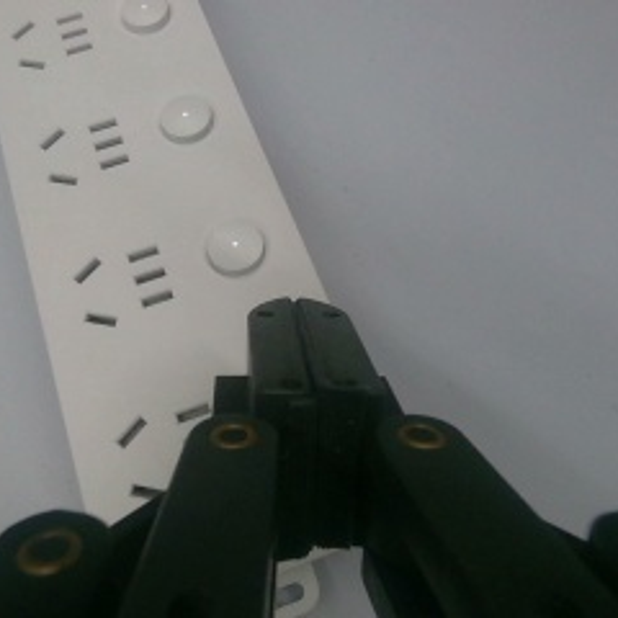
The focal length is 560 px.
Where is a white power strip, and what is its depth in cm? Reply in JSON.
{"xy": [163, 243], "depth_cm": 14.0}
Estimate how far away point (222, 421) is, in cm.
7.4
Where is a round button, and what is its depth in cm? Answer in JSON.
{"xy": [235, 240], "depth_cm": 13.8}
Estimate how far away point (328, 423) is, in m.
0.07
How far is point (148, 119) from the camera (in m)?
0.15
